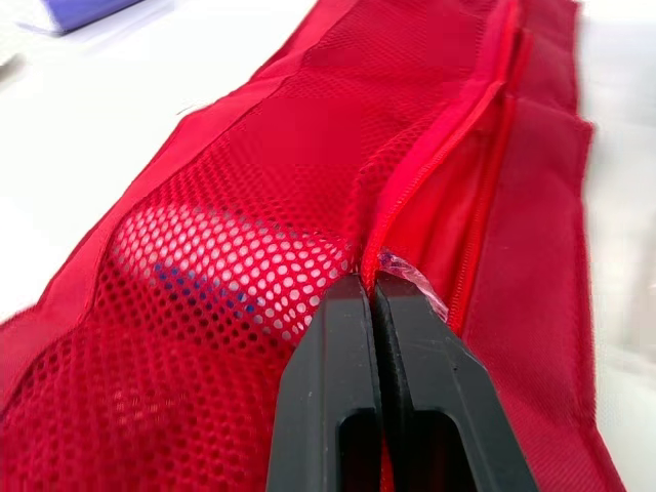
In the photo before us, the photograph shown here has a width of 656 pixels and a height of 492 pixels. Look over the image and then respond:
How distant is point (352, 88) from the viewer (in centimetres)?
17.9

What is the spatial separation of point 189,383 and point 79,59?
0.292 metres

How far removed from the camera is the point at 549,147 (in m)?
0.161

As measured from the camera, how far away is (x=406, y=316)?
0.231 feet

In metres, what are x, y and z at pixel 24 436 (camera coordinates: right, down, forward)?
(-0.069, 0.042, 0.090)

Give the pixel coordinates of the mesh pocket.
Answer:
(257,174)

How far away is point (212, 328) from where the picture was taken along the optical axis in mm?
106

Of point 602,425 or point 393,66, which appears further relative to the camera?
point 393,66

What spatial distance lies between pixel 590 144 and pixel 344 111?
4.17 inches

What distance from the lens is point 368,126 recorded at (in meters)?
0.154

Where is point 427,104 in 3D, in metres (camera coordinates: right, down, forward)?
(0.041, -0.060, 0.168)

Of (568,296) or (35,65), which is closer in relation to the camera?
(568,296)

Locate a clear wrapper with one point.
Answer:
(419, 279)

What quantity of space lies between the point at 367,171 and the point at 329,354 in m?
0.076

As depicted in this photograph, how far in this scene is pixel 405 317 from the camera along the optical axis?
0.230 feet

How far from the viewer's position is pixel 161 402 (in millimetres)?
94

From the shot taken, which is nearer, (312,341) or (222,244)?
(312,341)

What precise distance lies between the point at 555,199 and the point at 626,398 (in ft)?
0.230

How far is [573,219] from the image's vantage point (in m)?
0.142
